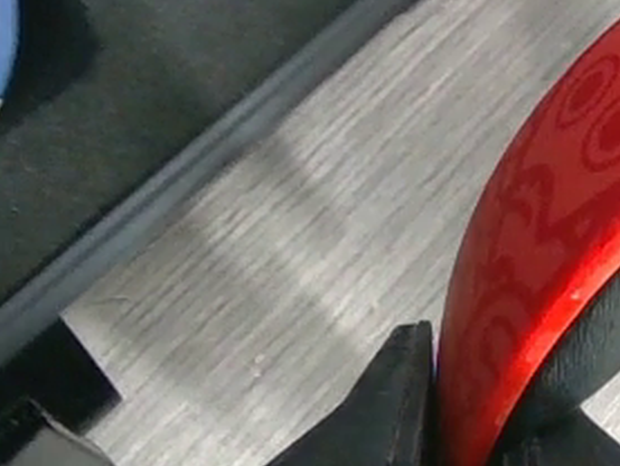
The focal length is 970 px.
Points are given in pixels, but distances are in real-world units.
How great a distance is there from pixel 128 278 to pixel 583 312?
0.322 ft

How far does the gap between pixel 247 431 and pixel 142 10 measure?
10.6 centimetres

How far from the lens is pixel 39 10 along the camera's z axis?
100mm

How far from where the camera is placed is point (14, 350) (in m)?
0.105

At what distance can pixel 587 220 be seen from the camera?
8.4cm

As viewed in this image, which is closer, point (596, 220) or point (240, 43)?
point (596, 220)

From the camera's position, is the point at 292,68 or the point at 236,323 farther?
the point at 236,323

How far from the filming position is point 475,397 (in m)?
0.095

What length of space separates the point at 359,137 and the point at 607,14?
0.226 feet

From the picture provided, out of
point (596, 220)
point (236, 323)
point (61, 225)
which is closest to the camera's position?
point (596, 220)

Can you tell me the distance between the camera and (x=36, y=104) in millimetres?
101

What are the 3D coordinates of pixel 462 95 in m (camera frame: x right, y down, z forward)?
(0.031, -0.028, 0.193)

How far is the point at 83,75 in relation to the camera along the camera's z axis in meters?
0.102

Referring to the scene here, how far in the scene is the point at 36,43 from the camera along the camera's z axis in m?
0.101

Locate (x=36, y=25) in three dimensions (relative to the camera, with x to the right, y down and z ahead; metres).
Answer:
(-0.026, -0.020, 0.100)

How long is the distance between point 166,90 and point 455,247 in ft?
0.358

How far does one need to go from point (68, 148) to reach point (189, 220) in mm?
69

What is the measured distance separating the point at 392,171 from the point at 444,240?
2.2 cm

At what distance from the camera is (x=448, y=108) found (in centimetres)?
19.2

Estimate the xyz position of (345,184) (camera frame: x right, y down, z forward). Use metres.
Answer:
(0.007, -0.009, 0.185)

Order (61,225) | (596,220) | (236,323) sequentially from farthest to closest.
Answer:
(236,323) → (61,225) → (596,220)

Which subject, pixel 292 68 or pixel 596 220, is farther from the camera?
pixel 292 68

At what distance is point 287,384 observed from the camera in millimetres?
191
